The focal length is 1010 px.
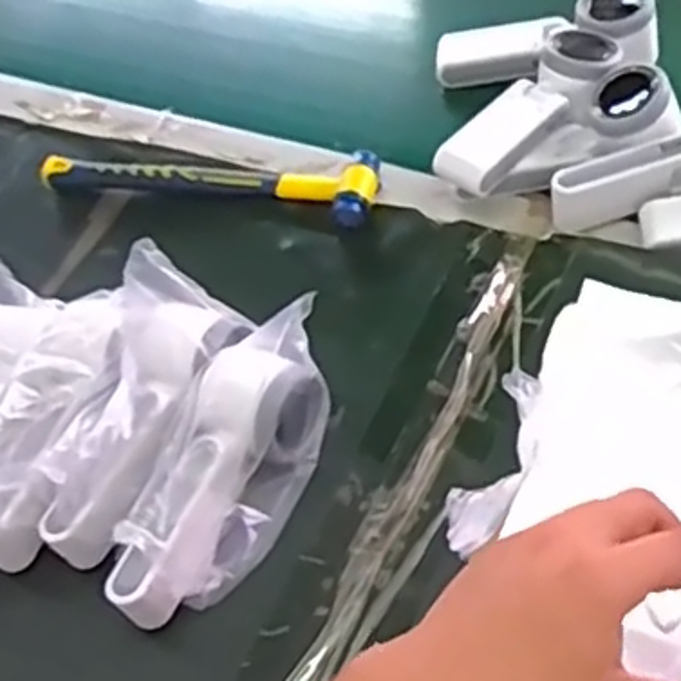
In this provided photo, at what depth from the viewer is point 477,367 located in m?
0.621

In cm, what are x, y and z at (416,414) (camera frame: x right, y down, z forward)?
(4.7, 4.6, 61.8)

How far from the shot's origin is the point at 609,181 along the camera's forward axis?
2.183ft

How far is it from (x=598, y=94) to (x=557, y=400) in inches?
10.63

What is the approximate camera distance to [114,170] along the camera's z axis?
2.577 ft

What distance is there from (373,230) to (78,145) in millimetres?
253

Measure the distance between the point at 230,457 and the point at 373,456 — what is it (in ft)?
0.296

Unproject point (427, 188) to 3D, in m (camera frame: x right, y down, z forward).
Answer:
(0.064, -0.106, 0.733)

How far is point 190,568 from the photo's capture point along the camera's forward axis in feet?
1.829

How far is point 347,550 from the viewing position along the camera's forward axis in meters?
0.569

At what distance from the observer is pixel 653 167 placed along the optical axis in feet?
2.172

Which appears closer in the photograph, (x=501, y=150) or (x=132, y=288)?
(x=132, y=288)

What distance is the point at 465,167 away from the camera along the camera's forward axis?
0.691 m

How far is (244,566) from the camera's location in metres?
0.568

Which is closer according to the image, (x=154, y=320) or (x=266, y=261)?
(x=154, y=320)

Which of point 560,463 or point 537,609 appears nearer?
point 537,609

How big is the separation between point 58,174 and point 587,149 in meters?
0.383

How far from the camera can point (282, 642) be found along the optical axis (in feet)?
1.764

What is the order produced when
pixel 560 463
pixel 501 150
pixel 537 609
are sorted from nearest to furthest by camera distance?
pixel 537 609 < pixel 560 463 < pixel 501 150

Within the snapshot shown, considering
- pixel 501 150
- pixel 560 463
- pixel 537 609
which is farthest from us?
pixel 501 150

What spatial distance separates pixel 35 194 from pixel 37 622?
346 mm

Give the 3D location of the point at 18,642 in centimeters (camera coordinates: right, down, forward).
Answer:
(-17.8, 17.1, 59.0)

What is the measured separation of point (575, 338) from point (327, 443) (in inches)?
6.42
